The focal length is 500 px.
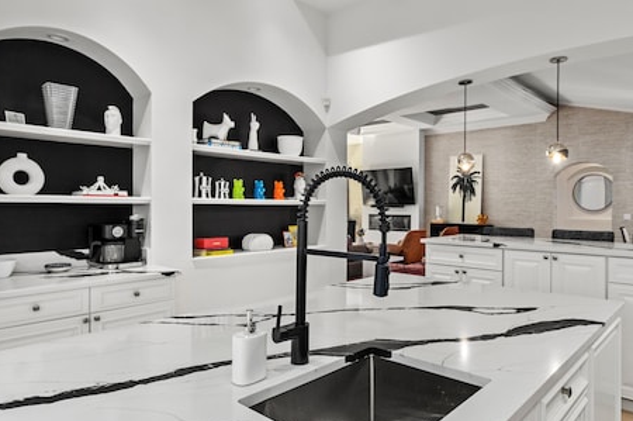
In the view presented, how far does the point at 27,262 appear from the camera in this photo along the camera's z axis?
3.25 metres

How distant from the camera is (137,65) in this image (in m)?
3.47

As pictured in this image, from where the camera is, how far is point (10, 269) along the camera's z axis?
119 inches

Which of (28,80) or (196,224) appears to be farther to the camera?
(196,224)

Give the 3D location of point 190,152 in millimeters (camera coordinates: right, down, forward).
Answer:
(-930, -426, 3774)

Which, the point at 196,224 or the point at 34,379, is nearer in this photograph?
the point at 34,379

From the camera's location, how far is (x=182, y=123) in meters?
3.72

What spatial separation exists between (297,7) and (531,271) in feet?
9.77

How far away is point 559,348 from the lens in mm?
1420

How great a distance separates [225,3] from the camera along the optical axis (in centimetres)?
399

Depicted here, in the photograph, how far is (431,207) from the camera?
35.6ft

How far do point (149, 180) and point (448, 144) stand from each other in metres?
8.17

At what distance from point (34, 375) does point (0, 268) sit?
6.88 ft

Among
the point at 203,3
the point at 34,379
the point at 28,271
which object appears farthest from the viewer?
the point at 203,3

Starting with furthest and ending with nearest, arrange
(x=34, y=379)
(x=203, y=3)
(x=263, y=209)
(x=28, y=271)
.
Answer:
1. (x=263, y=209)
2. (x=203, y=3)
3. (x=28, y=271)
4. (x=34, y=379)

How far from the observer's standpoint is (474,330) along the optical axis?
162 cm

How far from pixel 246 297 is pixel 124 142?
1.57 metres

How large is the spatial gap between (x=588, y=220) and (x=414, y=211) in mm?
3450

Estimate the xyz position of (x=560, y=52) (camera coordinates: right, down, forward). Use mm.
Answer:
(1676, -1079, 3356)

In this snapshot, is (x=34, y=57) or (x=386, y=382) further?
(x=34, y=57)

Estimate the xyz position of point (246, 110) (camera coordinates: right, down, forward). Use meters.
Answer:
(-0.62, -0.89, 4.51)

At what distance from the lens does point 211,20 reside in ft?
12.8

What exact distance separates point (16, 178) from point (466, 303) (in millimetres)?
2736
